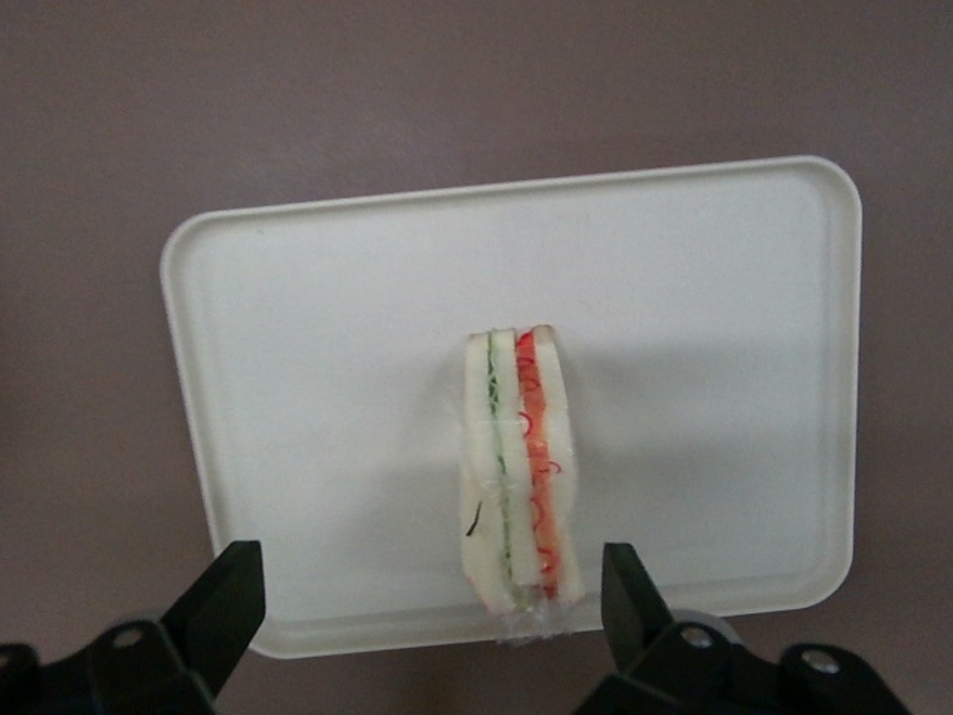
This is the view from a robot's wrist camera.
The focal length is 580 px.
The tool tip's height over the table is 17.2 centimeters.
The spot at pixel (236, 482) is 0.0 centimeters above the table.
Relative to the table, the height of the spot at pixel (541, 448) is 4.1 centimeters.
